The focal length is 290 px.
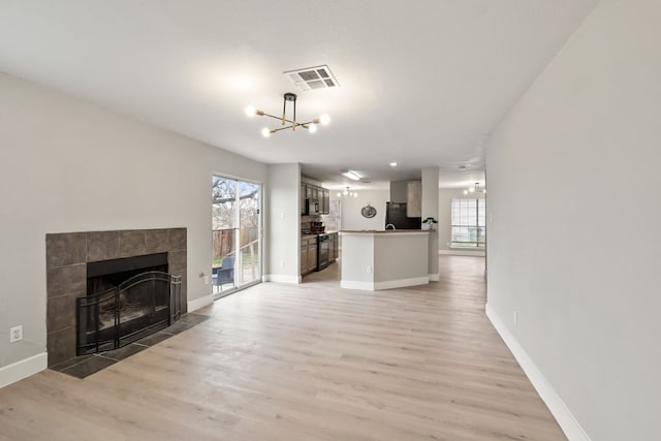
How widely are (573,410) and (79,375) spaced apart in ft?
12.5

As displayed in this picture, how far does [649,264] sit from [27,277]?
4193 millimetres

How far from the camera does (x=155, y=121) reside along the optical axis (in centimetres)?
357

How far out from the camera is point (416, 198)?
781 centimetres

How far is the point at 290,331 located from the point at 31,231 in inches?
106

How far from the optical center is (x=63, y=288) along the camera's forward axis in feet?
9.18

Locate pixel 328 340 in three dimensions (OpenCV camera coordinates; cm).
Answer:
(-2, 137, 334)

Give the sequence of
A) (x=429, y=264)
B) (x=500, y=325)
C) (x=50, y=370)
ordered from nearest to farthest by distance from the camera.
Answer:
(x=50, y=370), (x=500, y=325), (x=429, y=264)

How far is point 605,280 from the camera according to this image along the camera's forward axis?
4.88 feet

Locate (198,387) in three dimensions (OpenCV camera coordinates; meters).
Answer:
(-1.08, 1.37, 2.40)

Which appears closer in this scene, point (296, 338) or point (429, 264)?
point (296, 338)

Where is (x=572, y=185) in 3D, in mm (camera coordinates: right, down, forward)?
(1496, -217, 1810)

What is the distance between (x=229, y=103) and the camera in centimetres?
304

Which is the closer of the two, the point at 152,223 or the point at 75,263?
the point at 75,263

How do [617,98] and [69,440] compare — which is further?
[69,440]

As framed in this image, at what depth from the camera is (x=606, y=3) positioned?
1510mm

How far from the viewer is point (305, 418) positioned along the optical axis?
6.68 feet

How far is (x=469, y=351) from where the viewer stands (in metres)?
3.06

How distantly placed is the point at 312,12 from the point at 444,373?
296 cm

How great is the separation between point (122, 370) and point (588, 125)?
398cm

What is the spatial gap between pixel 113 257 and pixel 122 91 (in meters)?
1.77

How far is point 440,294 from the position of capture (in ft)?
17.6

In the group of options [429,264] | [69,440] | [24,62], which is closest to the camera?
[69,440]
